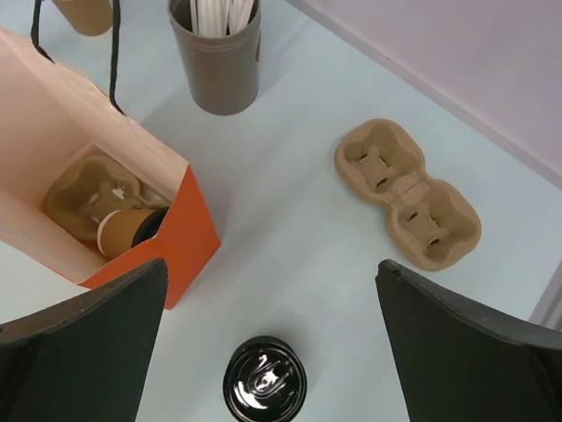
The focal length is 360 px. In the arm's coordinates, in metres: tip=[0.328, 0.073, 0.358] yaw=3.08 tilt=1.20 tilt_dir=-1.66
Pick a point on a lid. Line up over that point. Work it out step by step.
Lid: pixel (265, 382)
Where the gripper would land: (255, 317)
Error right in the image ≈ 0.009 m
Error up in the image ≈ -0.073 m
Image right, in the arm's axes = (cos(yaw), sin(yaw)) = (cos(3.08), sin(3.08)) = (-0.998, 0.062)
Image up, in the arm's axes = (-sin(yaw), cos(yaw)) = (-0.062, -0.998)
Move = error right × image right + error up × image up = 0.009 × (-0.998, 0.062) + (-0.073) × (-0.062, -0.998) = (-0.004, 0.073) m
Target = tip + move = (0.328, 0.073) + (-0.004, 0.073) = (0.324, 0.146) m
Distance to move = √((-0.004)² + 0.073²) = 0.073 m
Lined up before moving (within 0.02 m)? 0.073 ≥ 0.02, so no
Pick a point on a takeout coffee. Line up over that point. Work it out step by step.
Takeout coffee: pixel (122, 237)
Where the gripper would land: (255, 317)
Error right in the image ≈ -0.143 m
Error up in the image ≈ 0.075 m
Image right, in the arm's axes = (cos(yaw), sin(yaw)) = (cos(3.08), sin(3.08)) = (-0.998, 0.062)
Image up, in the arm's axes = (-sin(yaw), cos(yaw)) = (-0.062, -0.998)
Move = error right × image right + error up × image up = -0.143 × (-0.998, 0.062) + 0.075 × (-0.062, -0.998) = (0.138, -0.084) m
Target = tip + move = (0.328, 0.073) + (0.138, -0.084) = (0.466, -0.011) m
Distance to move = √(0.138² + (-0.084)²) = 0.162 m
Lined up before moving (within 0.02 m)? 0.162 ≥ 0.02, so no
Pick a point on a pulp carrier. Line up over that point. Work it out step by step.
Pulp carrier: pixel (408, 206)
Where the gripper would land: (255, 317)
Error right in the image ≈ 0.193 m
Error up in the image ≈ 0.133 m
Image right, in the arm's axes = (cos(yaw), sin(yaw)) = (cos(3.08), sin(3.08)) = (-0.998, 0.062)
Image up, in the arm's axes = (-sin(yaw), cos(yaw)) = (-0.062, -0.998)
Move = error right × image right + error up × image up = 0.193 × (-0.998, 0.062) + 0.133 × (-0.062, -0.998) = (-0.201, -0.121) m
Target = tip + move = (0.328, 0.073) + (-0.201, -0.121) = (0.127, -0.048) m
Distance to move = √((-0.201)² + (-0.121)²) = 0.235 m
Lined up before moving (within 0.02 m)? 0.235 ≥ 0.02, so no
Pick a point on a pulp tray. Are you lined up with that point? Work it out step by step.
Pulp tray: pixel (80, 191)
Where the gripper would land: (255, 317)
Error right in the image ≈ -0.239 m
Error up in the image ≈ 0.165 m
Image right, in the arm's axes = (cos(yaw), sin(yaw)) = (cos(3.08), sin(3.08)) = (-0.998, 0.062)
Image up, in the arm's axes = (-sin(yaw), cos(yaw)) = (-0.062, -0.998)
Move = error right × image right + error up × image up = -0.239 × (-0.998, 0.062) + 0.165 × (-0.062, -0.998) = (0.228, -0.179) m
Target = tip + move = (0.328, 0.073) + (0.228, -0.179) = (0.556, -0.106) m
Distance to move = √(0.228² + (-0.179)²) = 0.290 m
Lined up (within 0.02 m)? 0.290 ≥ 0.02, so no
